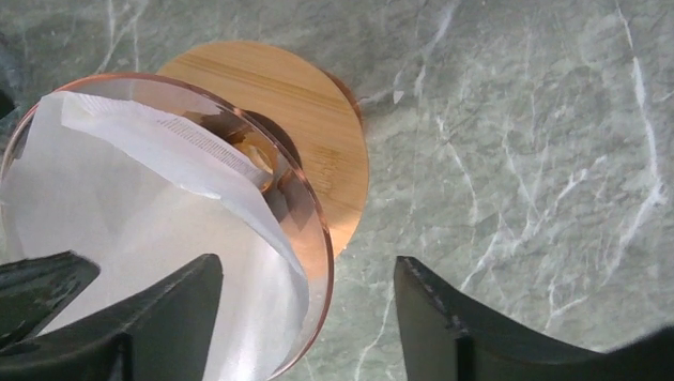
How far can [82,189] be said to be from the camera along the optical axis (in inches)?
5.32

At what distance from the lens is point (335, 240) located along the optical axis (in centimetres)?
21.9

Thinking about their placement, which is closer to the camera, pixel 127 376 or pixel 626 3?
pixel 127 376

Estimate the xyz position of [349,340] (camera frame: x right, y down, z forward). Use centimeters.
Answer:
(1.0, 12.8, 39.1)

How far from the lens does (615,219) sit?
0.337m

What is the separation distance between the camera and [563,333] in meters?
0.363

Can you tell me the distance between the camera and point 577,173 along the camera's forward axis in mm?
333

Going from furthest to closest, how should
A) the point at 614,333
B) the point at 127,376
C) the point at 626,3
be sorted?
the point at 614,333, the point at 626,3, the point at 127,376

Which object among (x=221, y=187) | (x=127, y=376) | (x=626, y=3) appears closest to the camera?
(x=127, y=376)

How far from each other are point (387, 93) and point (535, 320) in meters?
0.210

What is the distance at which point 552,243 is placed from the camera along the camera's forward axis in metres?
0.347

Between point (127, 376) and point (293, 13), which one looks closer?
point (127, 376)

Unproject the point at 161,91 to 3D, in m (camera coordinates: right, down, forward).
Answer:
(-0.050, -0.028, 0.131)

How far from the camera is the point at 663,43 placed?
30.8cm

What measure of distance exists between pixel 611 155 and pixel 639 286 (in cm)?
10.3

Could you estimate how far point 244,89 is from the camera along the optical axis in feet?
0.687

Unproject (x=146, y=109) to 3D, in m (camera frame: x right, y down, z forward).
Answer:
(-0.055, -0.023, 0.131)

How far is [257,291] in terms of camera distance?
0.140 meters

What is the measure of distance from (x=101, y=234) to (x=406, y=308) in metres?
0.095

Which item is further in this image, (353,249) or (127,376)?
(353,249)

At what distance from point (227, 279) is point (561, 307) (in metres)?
0.305

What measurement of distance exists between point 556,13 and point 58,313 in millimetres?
327

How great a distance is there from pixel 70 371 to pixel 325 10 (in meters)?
0.312
